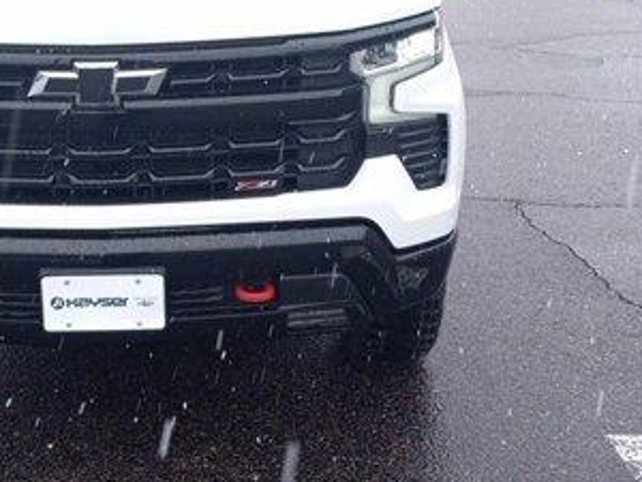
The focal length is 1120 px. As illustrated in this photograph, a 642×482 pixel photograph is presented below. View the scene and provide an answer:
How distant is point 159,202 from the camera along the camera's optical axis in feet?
9.73

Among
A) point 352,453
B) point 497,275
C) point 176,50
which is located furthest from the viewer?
point 497,275

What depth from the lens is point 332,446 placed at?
354 cm

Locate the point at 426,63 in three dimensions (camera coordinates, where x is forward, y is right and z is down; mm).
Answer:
(3190, 298, -503)

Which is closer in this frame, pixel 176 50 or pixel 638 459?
pixel 176 50

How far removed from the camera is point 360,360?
13.2 feet

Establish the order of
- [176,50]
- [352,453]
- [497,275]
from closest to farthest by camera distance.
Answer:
[176,50] → [352,453] → [497,275]

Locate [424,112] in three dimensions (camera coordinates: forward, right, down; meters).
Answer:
(3.16, 0.29, -0.36)

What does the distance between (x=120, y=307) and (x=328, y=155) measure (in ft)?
2.27

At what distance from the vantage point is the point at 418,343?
3.87m

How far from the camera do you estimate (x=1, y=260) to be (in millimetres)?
2874

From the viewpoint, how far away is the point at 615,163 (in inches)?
275

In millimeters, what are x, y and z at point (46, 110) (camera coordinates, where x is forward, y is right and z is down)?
(2847, -715, -338)

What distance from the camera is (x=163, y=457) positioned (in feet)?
11.3

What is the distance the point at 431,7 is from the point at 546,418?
141 cm

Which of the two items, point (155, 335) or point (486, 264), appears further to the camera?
point (486, 264)

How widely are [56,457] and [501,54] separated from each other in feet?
27.4

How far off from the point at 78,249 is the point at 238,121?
0.54 meters

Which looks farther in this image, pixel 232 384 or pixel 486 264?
pixel 486 264

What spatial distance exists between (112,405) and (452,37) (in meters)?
8.94

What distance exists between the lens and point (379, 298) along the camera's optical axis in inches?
124

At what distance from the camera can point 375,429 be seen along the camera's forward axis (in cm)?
365

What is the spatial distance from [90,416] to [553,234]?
2751mm
